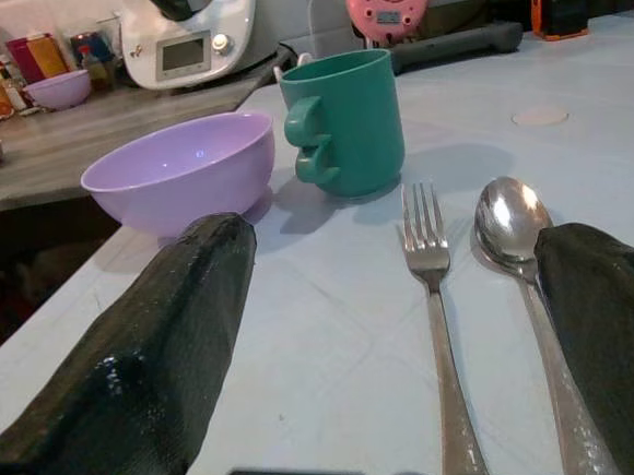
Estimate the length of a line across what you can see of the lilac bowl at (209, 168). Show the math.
Real size ≈ 12.0 cm
Endpoints: (102, 207), (274, 145)
Size in pixels = sqrt((274 - 102)^2 + (207 - 145)^2) = 183 px
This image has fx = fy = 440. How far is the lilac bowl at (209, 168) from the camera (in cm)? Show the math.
Distance from the camera = focal length * real size / size in pixels = 440 * 12.0 / 183 = 28.9 cm
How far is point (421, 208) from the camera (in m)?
0.280
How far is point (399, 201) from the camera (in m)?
0.309
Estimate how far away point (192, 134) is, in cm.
38.6
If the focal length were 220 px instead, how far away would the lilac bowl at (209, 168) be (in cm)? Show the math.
Distance from the camera = focal length * real size / size in pixels = 220 * 12.0 / 183 = 14.4 cm
